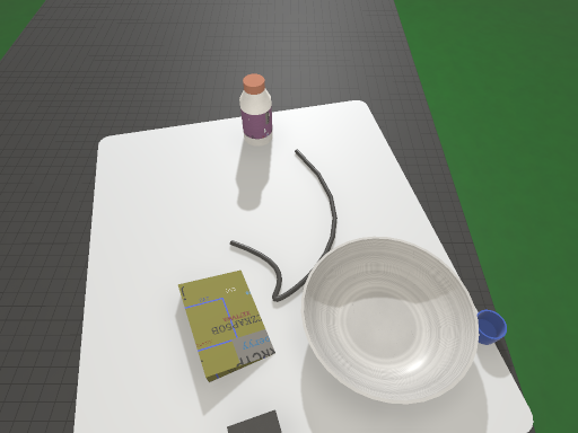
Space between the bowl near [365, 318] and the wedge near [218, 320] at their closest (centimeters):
4.8 centimeters
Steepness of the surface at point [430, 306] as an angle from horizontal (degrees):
32°
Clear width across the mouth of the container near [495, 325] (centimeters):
2.9 centimeters
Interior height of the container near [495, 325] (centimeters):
2.0 centimeters
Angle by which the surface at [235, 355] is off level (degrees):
15°
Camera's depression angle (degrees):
54°
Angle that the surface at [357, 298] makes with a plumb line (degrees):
88°
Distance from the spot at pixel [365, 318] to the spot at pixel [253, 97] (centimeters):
33.1 centimeters
